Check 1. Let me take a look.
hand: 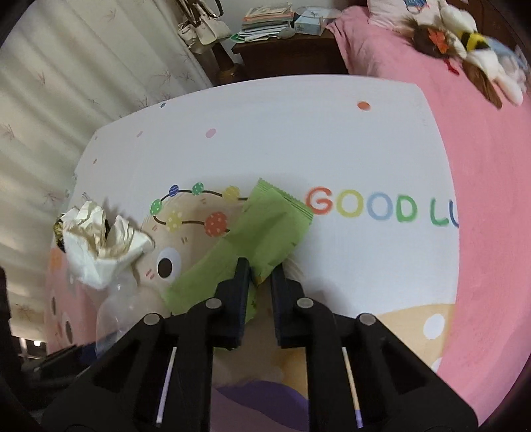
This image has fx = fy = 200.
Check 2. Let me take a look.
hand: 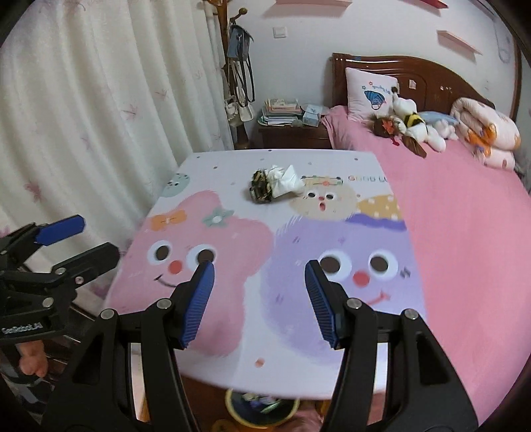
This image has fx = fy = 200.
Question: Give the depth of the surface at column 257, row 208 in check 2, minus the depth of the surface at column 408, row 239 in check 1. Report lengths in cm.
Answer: 38.1

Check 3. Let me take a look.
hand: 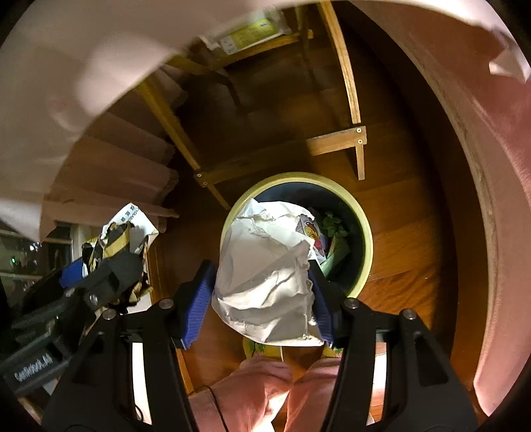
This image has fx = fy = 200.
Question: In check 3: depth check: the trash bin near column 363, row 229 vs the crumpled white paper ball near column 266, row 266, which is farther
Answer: trash bin

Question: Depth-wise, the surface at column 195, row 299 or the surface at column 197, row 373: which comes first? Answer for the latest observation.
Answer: surface at column 195, row 299

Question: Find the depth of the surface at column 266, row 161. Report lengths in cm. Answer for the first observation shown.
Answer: 16.7

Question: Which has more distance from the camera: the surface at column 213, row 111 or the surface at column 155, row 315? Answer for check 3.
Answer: surface at column 213, row 111

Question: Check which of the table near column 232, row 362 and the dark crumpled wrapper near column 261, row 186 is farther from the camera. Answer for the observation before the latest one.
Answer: dark crumpled wrapper

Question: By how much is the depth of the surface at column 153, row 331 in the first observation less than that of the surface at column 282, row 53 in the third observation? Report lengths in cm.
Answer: 63.0

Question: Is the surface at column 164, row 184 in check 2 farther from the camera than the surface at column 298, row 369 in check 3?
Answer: yes

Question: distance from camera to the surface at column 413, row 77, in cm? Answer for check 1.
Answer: 30.5

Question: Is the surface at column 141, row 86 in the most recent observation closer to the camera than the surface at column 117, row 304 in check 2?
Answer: yes

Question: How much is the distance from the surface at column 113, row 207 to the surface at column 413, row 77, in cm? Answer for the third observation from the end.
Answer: 64.7

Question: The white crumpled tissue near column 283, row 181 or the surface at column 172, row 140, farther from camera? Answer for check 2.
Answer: surface at column 172, row 140

